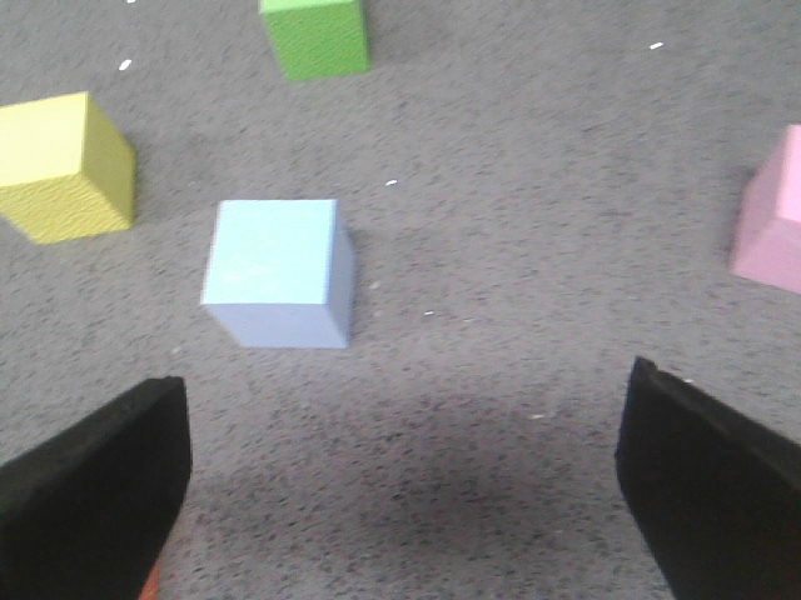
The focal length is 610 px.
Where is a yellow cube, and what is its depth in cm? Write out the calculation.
Location: (68, 165)
Endpoints: (67, 95), (67, 238)
Size in pixels = 238 - 95 = 143 px
True size ~ 8.7 cm
Depth = focal length * true size / size in pixels = 610 * 8.7 / 143 = 37.1 cm
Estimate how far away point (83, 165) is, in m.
0.346
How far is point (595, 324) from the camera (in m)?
0.336
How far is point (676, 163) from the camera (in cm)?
38.0
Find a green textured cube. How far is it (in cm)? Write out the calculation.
Location: (318, 36)
Endpoints: (272, 41), (365, 29)
Size in pixels = sqrt((365 - 272)**2 + (41 - 29)**2) = 94 px
True size ~ 6.2 cm
Depth = focal length * true size / size in pixels = 610 * 6.2 / 94 = 40.2 cm
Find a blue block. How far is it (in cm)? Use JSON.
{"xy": [282, 261], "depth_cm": 30.0}
